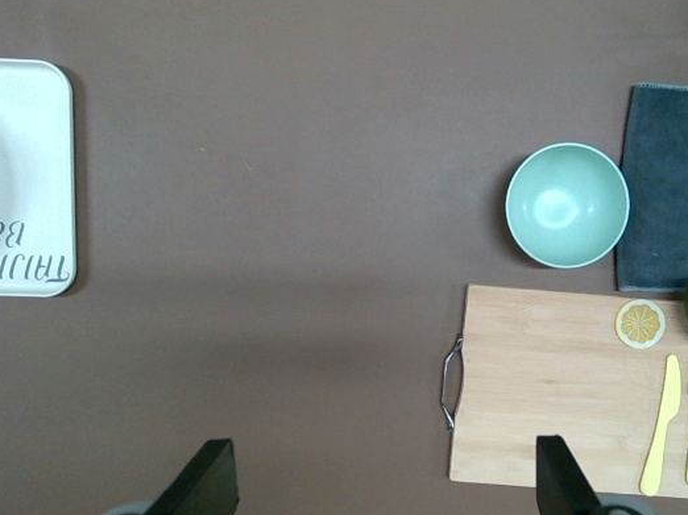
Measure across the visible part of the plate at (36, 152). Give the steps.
Actual span ≈ 26.4 cm
Edge pixels: (36, 61), (36, 295)
Span in the image = 295 - 61 = 234 px
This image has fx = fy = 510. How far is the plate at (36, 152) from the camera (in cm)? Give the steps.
Depth = focal length * actual span / span in the image = 510 * 26.4 / 234 = 57.5 cm
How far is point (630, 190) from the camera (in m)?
0.584
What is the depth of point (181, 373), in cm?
59.7
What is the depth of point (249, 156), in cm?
57.8
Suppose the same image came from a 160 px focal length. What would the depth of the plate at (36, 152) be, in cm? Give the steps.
Depth = focal length * actual span / span in the image = 160 * 26.4 / 234 = 18.1 cm
